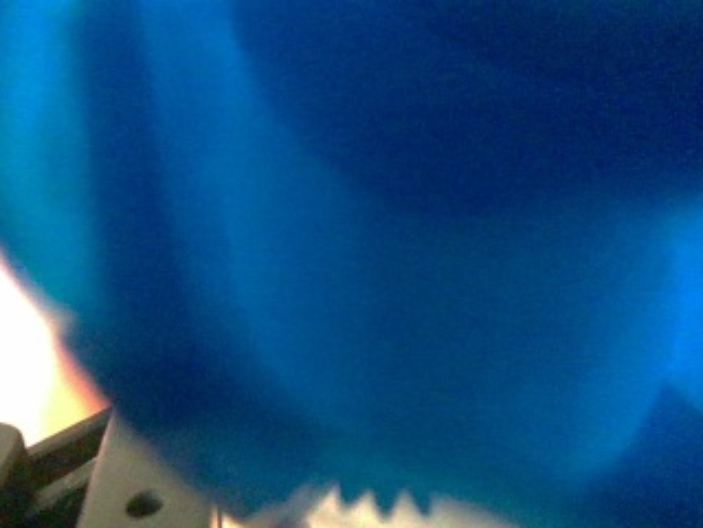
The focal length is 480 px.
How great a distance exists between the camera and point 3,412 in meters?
0.164

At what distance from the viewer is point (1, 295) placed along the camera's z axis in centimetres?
17.7

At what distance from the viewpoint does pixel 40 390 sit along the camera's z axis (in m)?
0.166

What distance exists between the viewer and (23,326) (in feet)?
0.568
